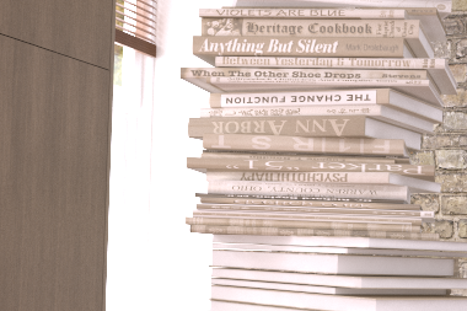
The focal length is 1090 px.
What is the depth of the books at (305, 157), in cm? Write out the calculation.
Edge pixels: (202, 155), (410, 162)
Actual span ≈ 41.7 cm
Span in the image = √((410 - 202)² + (162 - 155)²) = 208 px
Depth = focal length · actual span / span in the image = 1090 · 41.7 / 208 = 218.5 cm
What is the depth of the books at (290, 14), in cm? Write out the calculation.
Edge pixels: (198, 12), (407, 12)
Actual span ≈ 41.8 cm
Span in the image = 407 - 198 = 209 px
Depth = focal length · actual span / span in the image = 1090 · 41.8 / 209 = 218.0 cm
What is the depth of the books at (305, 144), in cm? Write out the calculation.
Edge pixels: (202, 140), (406, 148)
Actual span ≈ 41.0 cm
Span in the image = √((406 - 202)² + (148 - 140)²) = 204 px
Depth = focal length · actual span / span in the image = 1090 · 41.0 / 204 = 219.1 cm
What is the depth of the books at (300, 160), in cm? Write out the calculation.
Edge pixels: (188, 163), (411, 162)
Actual span ≈ 44.8 cm
Span in the image = √((411 - 188)² + (163 - 162)²) = 223 px
Depth = focal length · actual span / span in the image = 1090 · 44.8 / 223 = 219.0 cm
